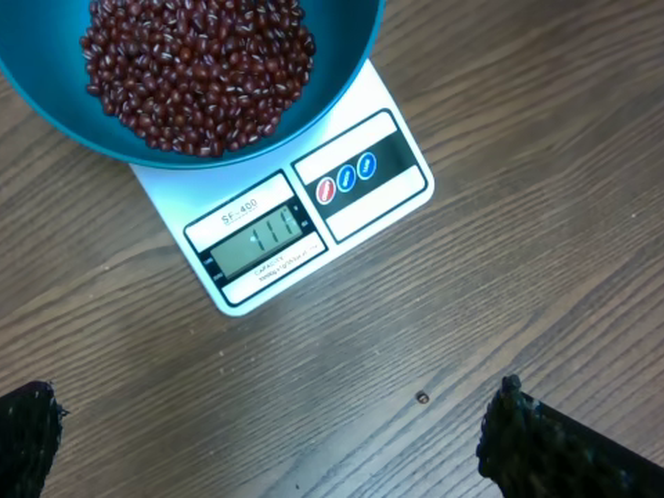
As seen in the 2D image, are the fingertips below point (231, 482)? Nope.
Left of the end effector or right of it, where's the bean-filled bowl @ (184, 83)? Left.
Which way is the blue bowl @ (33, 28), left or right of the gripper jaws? Left.
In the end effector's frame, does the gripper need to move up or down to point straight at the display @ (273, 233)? Down.
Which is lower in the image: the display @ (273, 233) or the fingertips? The fingertips.
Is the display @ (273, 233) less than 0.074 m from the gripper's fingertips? Nope.
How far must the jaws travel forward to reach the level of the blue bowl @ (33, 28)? 159 mm.
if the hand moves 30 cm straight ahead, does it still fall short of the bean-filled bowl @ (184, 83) Nope.
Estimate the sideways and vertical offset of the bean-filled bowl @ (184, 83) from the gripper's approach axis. Left: 47 mm; up: 49 mm.
